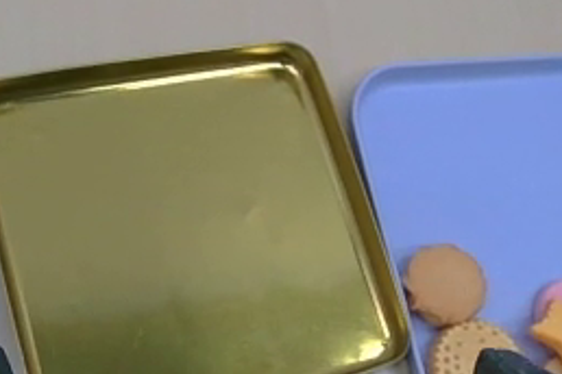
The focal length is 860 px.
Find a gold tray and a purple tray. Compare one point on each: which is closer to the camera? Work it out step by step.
Gold tray: pixel (192, 255), depth ~ 39.7 cm
Purple tray: pixel (560, 168), depth ~ 46.8 cm
Compare the depths: 39.7 < 46.8
Closer: gold tray
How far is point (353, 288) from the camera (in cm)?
41.3
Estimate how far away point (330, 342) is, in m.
0.400
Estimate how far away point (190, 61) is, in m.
0.422
